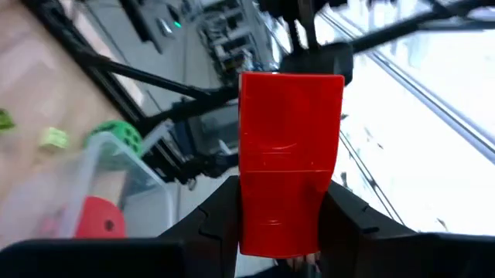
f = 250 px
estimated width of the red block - 31 millimetres
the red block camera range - 82 millimetres
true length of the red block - 64 millimetres
